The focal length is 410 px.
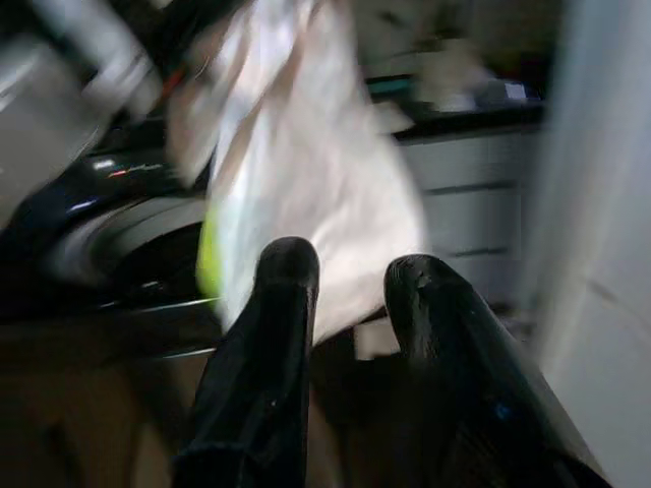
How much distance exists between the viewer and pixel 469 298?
74mm

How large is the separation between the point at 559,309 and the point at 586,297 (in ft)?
0.07

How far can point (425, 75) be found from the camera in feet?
3.10

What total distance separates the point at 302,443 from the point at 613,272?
0.894ft

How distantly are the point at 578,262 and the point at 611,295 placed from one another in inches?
1.14

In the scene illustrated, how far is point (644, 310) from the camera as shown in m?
0.24

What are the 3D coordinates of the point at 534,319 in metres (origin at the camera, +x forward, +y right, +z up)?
(0.327, 0.168, -0.065)

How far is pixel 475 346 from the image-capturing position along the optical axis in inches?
2.49

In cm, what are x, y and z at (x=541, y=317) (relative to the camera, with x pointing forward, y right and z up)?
(32.0, 17.1, -6.2)

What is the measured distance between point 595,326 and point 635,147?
0.13 m

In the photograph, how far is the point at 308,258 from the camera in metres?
0.10

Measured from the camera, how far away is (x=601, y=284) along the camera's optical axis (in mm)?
273

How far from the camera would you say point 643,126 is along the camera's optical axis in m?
0.22

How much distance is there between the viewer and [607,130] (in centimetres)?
24.3

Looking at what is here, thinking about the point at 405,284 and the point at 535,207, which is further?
the point at 535,207

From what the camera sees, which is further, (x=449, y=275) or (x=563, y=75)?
(x=563, y=75)

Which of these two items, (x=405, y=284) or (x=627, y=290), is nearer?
(x=405, y=284)

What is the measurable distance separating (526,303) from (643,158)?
142 millimetres

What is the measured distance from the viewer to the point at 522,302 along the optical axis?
333 mm

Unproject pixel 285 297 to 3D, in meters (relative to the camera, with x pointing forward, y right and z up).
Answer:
(0.074, -0.007, -0.011)

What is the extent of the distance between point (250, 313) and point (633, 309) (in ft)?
0.90
